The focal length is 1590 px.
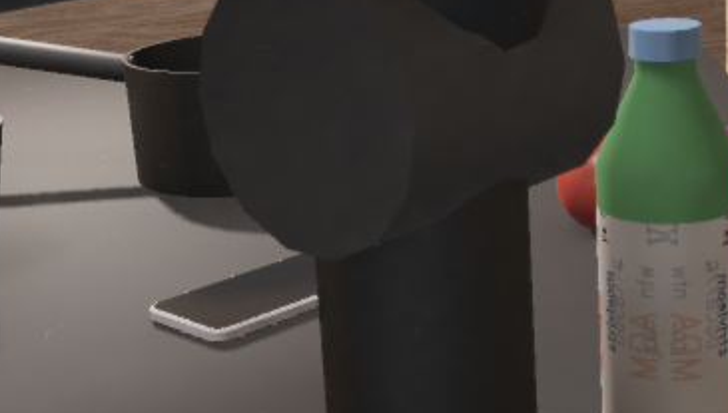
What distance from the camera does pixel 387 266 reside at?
1.868ft

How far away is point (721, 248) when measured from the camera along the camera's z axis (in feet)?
2.198

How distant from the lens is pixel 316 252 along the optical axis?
1.844 feet

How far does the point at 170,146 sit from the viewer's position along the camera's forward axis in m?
1.181

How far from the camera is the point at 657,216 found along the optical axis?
66.2 centimetres

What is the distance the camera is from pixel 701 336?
2.218ft

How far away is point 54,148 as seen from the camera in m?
1.363

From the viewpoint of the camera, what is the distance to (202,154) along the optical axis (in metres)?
1.172

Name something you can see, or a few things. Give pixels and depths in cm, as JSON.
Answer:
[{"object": "bottle", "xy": [671, 268], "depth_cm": 66.7}]
